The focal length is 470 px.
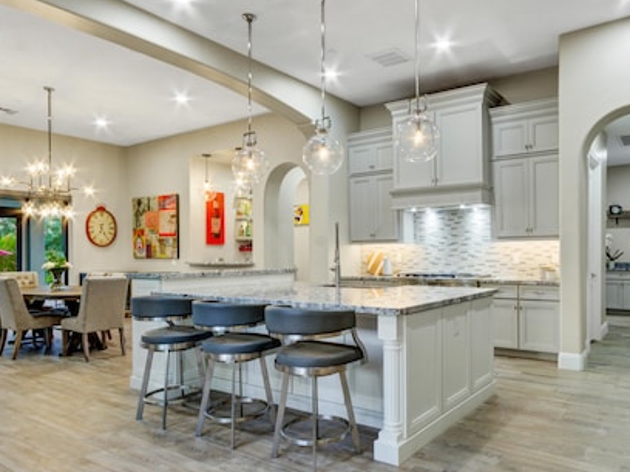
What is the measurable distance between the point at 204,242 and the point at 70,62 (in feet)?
13.3

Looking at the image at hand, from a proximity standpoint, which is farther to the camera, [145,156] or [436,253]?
[145,156]

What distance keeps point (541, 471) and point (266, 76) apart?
4.98 metres

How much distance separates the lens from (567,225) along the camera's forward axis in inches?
178

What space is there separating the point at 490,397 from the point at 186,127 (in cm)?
714

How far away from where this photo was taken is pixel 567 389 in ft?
12.5

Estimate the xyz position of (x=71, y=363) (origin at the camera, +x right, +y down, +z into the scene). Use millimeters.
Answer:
(-2688, 1445, 5672)

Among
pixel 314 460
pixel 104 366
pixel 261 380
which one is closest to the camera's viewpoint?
pixel 314 460

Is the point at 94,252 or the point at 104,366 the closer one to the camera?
the point at 104,366

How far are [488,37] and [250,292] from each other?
3.53m

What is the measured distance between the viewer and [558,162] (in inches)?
194

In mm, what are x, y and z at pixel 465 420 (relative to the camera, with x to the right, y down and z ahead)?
(1076, 1316, 3208)

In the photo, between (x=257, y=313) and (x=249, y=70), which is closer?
(x=257, y=313)

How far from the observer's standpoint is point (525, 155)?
5203 mm

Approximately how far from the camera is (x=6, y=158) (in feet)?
28.7

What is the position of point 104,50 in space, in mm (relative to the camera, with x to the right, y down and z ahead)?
(-2272, -2036, 5660)

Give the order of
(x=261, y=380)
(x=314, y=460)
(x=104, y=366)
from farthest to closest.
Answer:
(x=104, y=366), (x=261, y=380), (x=314, y=460)

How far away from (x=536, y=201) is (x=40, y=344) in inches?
265

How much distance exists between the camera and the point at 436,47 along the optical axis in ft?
16.6

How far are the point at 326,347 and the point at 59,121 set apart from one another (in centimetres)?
748

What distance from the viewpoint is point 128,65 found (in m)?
6.06

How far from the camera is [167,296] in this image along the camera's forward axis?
12.7 ft

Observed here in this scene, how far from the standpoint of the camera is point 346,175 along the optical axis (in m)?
6.79
